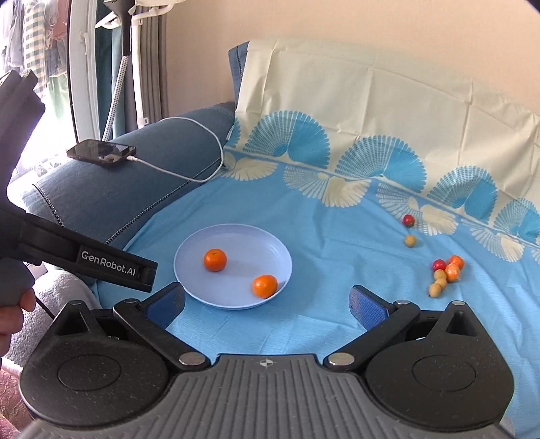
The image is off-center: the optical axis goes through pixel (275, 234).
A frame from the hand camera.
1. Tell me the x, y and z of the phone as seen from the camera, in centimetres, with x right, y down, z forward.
(-35.2, -15.2, 40.7)
